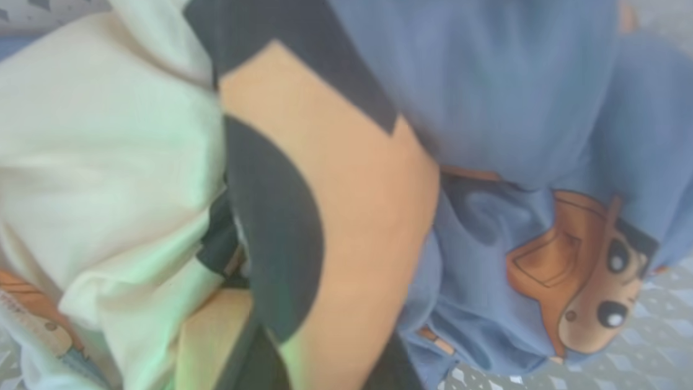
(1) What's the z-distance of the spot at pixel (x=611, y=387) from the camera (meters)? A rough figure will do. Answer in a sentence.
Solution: Along the camera's viewing axis, the spot at pixel (x=611, y=387) is 0.23 meters out.
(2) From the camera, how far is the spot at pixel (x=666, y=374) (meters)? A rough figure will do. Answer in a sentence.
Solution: The photo places the spot at pixel (x=666, y=374) at a depth of 0.23 meters.
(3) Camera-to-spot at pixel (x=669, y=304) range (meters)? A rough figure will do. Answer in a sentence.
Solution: Relative to the camera, the spot at pixel (x=669, y=304) sits at a depth of 0.23 meters.
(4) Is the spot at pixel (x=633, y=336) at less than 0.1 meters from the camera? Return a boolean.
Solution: false
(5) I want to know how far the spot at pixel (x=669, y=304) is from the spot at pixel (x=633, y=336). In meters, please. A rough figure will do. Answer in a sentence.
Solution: The distance from the spot at pixel (x=669, y=304) to the spot at pixel (x=633, y=336) is 0.04 meters.
